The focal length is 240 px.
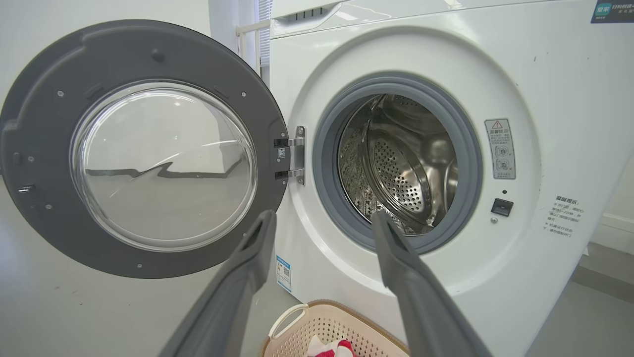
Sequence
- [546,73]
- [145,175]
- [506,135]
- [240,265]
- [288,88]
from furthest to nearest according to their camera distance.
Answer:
[288,88]
[145,175]
[506,135]
[546,73]
[240,265]

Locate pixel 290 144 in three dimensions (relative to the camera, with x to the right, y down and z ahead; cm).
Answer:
(-5.1, -7.1, 53.1)

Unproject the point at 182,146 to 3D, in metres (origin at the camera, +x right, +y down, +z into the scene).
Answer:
(-0.208, -0.049, 0.386)

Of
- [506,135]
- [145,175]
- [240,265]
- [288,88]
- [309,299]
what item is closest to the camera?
[240,265]

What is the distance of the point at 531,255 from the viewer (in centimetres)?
29.7

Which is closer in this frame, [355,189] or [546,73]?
[546,73]

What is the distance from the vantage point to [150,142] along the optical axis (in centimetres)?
36.6

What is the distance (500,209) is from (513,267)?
7.8 centimetres

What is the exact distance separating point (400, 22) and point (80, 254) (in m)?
0.598

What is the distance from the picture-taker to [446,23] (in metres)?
0.307

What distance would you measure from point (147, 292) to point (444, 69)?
0.942 meters

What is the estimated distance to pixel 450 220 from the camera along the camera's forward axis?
37.0cm

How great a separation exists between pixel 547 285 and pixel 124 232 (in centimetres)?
59.1

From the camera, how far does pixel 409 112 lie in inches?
26.34

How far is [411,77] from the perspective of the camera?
36.2 cm

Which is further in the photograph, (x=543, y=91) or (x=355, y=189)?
(x=355, y=189)

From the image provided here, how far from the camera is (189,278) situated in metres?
0.793

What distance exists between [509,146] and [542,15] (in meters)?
0.146

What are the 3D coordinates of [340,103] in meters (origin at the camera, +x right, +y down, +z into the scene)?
(0.051, -0.136, 0.455)

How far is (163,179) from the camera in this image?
381 mm

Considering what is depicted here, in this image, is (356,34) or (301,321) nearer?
(356,34)

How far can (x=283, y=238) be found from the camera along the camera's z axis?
0.669 m

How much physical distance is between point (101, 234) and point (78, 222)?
0.120ft
